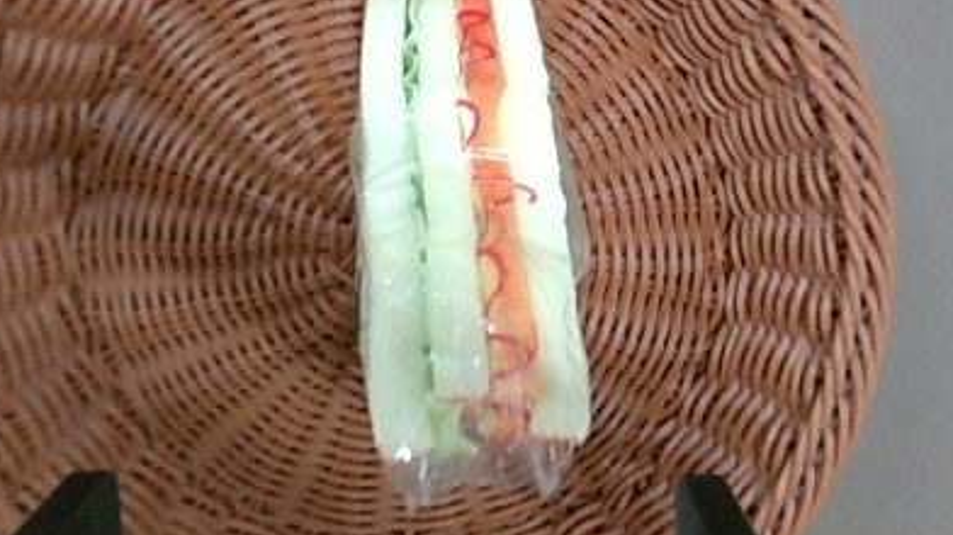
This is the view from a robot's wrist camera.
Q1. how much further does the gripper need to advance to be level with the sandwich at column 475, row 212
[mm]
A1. 61

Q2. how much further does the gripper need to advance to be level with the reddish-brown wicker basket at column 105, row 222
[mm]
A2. 154

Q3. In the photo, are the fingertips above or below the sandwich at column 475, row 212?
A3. below

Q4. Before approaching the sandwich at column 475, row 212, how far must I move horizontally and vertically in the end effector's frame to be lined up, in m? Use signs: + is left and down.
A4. (-0.012, -0.037)

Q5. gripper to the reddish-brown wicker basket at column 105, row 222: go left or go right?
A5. left

